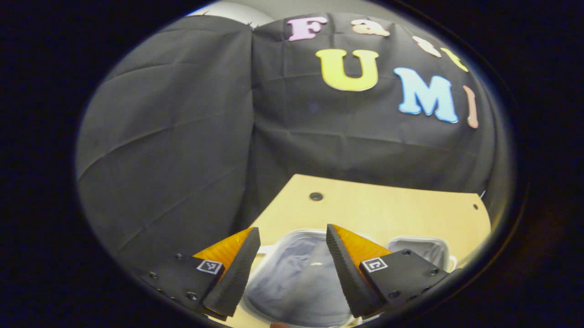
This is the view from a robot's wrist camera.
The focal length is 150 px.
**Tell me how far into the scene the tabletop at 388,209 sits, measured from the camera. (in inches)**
It's 18.2 in away.

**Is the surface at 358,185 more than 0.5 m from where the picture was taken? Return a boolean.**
true

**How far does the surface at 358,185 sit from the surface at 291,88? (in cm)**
Estimated: 74.1 cm.

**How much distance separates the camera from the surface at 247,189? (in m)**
Estimated at 1.078 m.

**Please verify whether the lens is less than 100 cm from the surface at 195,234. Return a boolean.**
true

